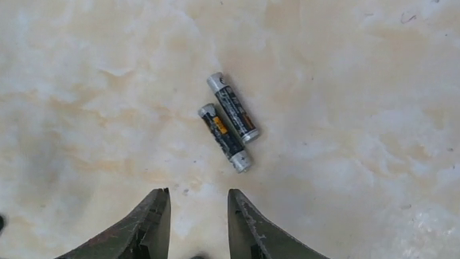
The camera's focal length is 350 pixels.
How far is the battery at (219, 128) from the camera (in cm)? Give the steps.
Actual span ≈ 4.3 cm
Edge pixels: (204, 105), (247, 170)
Span in pixels = sqrt((247 - 204)^2 + (170 - 105)^2) = 78 px
Depth = focal length * actual span / span in pixels = 350 * 4.3 / 78 = 19.3 cm
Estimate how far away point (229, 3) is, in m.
0.197
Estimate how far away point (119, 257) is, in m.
0.077
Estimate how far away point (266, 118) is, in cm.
19.0
